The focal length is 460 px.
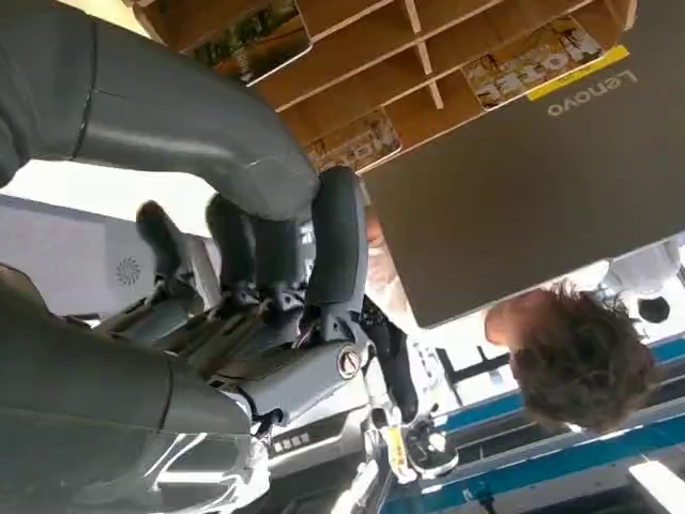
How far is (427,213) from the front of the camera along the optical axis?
357 millimetres

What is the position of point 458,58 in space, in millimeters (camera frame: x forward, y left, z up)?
(247, -61, 105)

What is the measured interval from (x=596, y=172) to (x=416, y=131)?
145 mm

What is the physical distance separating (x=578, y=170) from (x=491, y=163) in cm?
5.9

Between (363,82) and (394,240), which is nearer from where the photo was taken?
(363,82)

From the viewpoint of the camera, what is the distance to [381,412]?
1.95 metres

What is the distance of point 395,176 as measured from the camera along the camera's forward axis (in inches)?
14.74

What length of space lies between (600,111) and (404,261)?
0.18 meters

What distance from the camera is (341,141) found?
25.5 centimetres

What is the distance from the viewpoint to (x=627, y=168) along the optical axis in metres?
0.33

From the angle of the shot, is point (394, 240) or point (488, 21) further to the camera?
point (394, 240)

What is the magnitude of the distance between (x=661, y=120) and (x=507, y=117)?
101 mm

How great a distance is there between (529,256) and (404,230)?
9.0cm

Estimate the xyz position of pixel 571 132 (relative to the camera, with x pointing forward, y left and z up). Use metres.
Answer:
(0.349, -0.167, 0.092)

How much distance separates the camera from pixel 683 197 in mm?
312

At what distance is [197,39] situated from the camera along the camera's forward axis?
19.2 centimetres

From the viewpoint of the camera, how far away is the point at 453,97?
0.28 meters

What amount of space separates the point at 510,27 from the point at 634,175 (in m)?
0.15

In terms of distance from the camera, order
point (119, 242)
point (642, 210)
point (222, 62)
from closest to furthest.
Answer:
point (222, 62)
point (642, 210)
point (119, 242)

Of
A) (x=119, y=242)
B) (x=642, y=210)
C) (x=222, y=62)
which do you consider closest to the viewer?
(x=222, y=62)

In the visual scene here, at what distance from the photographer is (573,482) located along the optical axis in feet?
11.14

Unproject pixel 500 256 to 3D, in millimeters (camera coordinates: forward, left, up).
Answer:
(333, -111, 0)

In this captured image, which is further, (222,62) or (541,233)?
(541,233)
